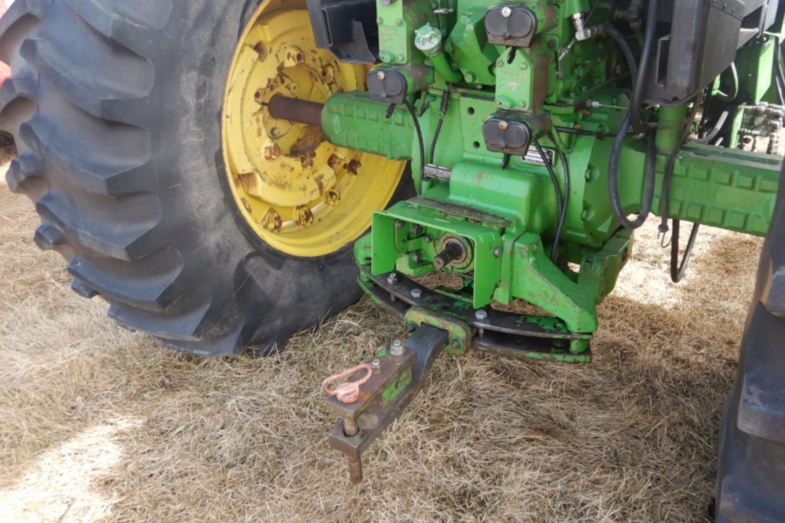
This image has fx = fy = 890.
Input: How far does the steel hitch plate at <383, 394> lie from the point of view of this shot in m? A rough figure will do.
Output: Its depth is about 1.9 m.
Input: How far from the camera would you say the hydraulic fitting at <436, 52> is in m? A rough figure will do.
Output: 2.1 m, roughly.
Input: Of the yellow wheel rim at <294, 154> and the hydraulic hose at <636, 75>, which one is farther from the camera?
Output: The farther one is the yellow wheel rim.
